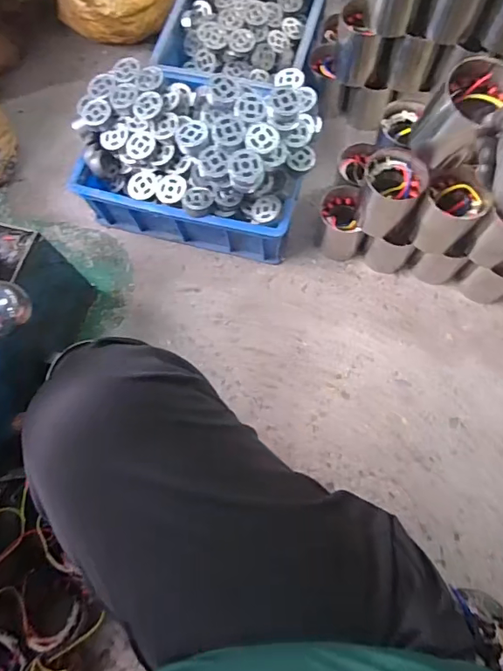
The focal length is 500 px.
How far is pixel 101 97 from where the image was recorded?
32.30 inches

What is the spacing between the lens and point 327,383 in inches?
35.82

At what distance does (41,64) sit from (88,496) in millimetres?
1118

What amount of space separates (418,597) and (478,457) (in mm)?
463

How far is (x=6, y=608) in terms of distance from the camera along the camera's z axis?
2.583 feet

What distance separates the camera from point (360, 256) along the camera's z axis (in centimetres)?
95.5

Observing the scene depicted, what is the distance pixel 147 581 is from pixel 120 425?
12.3cm

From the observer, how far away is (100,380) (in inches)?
15.25

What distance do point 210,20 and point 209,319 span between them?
0.622 m

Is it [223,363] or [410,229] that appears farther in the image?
[223,363]

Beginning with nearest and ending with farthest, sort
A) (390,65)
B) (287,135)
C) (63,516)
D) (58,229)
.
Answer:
1. (63,516)
2. (287,135)
3. (390,65)
4. (58,229)

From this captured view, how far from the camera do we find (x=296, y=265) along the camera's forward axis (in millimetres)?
958

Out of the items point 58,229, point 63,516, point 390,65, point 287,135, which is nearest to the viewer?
point 63,516

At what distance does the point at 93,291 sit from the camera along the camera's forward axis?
3.160 ft

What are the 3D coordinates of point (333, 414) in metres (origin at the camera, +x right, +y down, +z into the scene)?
(0.143, 0.123, 0.899)

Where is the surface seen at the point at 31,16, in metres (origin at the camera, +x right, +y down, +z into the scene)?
(-0.547, -0.799, 1.104)

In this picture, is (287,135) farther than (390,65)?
No

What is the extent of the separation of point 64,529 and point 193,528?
97 millimetres

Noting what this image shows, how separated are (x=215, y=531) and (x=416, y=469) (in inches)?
21.49

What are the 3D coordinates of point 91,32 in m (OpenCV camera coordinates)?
(-0.372, -0.710, 1.041)

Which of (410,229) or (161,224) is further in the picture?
(161,224)

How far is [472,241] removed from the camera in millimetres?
790

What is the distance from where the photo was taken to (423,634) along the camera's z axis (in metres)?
0.442
